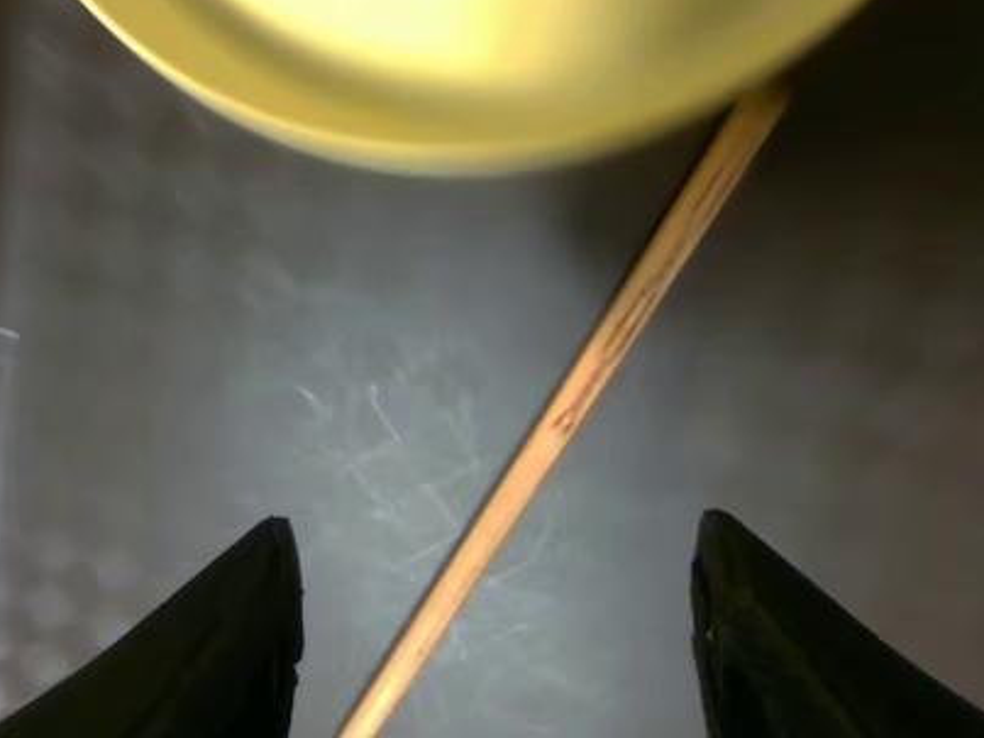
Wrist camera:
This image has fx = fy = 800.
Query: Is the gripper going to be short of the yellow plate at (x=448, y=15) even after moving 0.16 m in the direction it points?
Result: No.
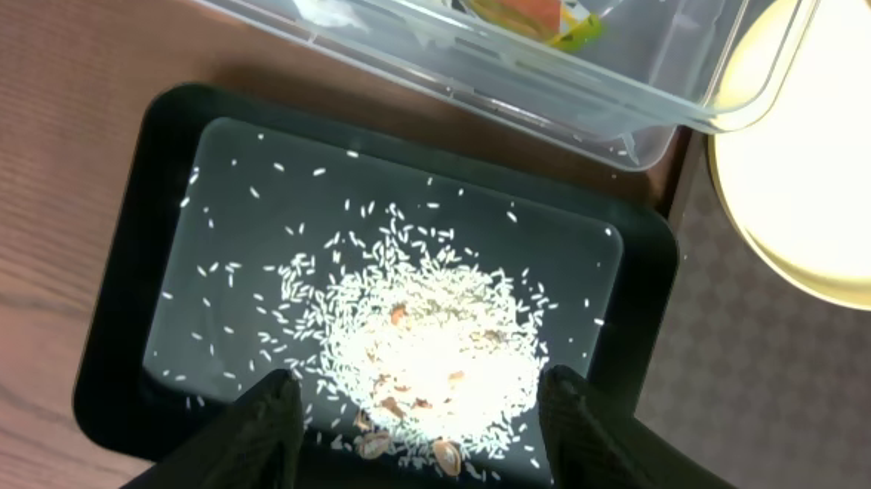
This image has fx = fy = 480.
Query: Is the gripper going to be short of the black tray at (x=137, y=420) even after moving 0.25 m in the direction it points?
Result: No.
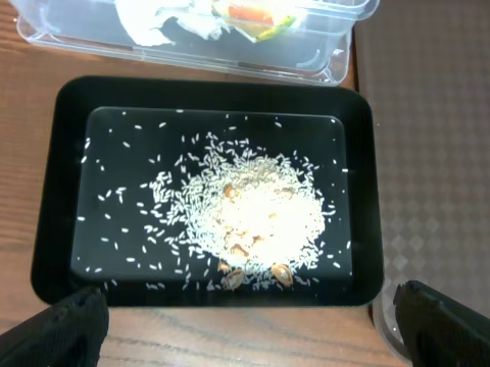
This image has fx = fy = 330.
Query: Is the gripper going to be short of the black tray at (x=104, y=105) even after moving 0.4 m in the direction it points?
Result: No.
